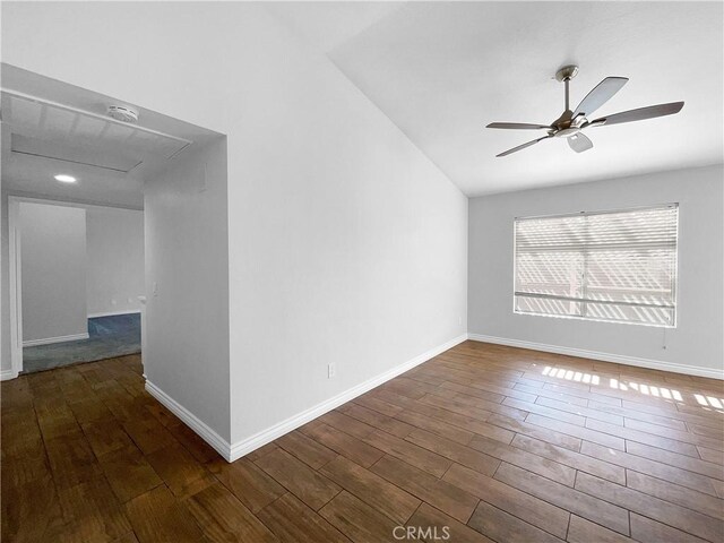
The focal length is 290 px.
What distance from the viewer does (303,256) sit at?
7.65 ft

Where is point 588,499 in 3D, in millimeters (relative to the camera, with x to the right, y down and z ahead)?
(1233, 1239, 1593)

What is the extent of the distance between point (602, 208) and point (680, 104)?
8.63ft

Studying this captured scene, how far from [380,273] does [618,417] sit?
2.38m

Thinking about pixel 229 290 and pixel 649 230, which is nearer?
pixel 229 290

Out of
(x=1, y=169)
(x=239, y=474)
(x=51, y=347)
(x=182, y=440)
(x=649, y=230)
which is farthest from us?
(x=51, y=347)

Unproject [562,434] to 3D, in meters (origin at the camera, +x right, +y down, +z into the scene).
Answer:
(1.52, 1.23, 2.21)

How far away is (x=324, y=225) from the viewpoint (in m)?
2.49

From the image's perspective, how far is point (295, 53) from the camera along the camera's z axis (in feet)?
7.43

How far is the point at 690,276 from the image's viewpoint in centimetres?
339

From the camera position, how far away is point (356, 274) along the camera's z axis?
2818mm

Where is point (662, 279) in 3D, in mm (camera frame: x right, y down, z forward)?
(3656, 103, 3566)

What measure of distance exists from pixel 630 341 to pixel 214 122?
5065 mm

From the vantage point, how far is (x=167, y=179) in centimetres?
254

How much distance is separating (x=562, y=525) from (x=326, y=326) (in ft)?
6.10

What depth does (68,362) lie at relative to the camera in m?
3.77

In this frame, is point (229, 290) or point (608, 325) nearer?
point (229, 290)

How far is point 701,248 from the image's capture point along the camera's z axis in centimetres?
333

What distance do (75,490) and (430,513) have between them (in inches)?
78.2

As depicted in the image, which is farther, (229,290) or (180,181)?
(180,181)

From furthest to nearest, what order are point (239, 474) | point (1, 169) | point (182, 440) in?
point (1, 169) > point (182, 440) > point (239, 474)

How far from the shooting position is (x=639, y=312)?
3725 millimetres

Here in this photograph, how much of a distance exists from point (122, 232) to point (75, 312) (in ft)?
12.2
